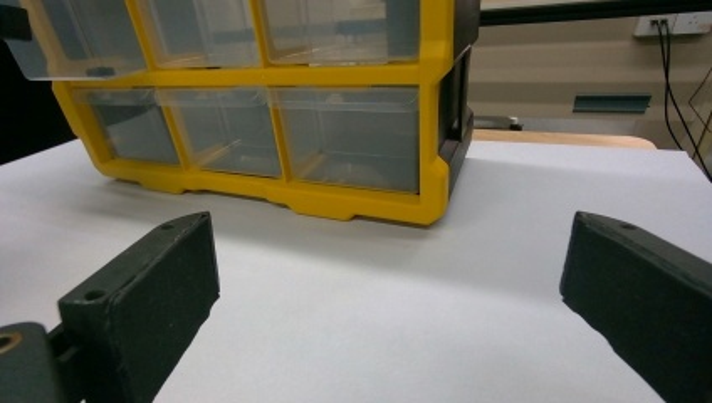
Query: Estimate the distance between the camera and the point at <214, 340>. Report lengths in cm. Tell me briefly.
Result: Maybe 20.2 centimetres.
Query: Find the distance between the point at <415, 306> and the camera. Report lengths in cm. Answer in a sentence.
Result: The point at <415, 306> sits about 21.0 centimetres away.
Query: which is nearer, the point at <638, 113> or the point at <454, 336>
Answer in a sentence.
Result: The point at <454, 336> is closest.
